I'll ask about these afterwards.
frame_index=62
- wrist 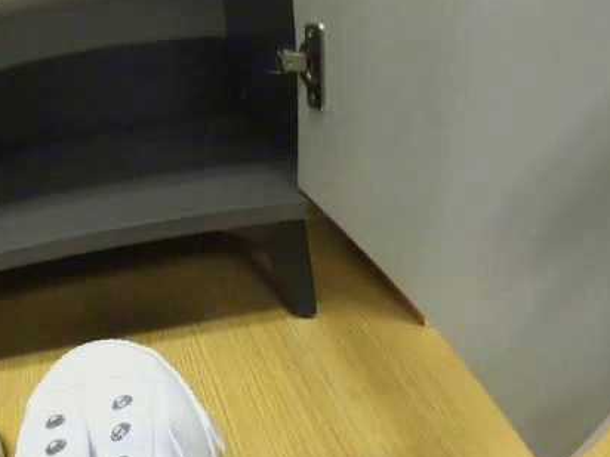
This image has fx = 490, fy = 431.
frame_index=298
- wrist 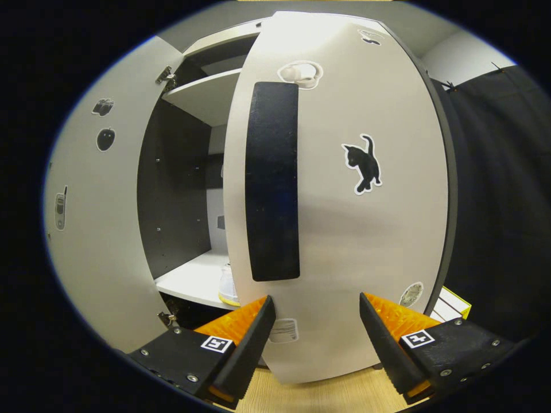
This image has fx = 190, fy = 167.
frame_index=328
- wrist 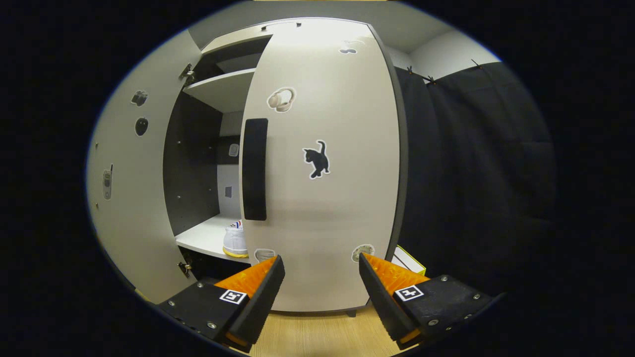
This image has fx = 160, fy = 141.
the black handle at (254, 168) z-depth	16.7 cm
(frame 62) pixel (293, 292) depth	38.4 cm
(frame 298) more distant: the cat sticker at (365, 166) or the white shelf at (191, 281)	the white shelf
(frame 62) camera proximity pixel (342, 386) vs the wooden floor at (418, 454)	the wooden floor at (418, 454)
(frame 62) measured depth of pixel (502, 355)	17.6 cm
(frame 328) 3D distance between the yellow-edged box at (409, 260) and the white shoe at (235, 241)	44.3 cm
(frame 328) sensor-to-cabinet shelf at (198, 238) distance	31.6 cm
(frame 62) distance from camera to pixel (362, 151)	26.3 cm
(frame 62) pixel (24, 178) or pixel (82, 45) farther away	pixel (82, 45)
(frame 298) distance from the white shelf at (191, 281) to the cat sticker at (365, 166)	40.1 cm
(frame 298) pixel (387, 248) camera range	14.9 cm
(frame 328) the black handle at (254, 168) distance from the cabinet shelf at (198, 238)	35.3 cm
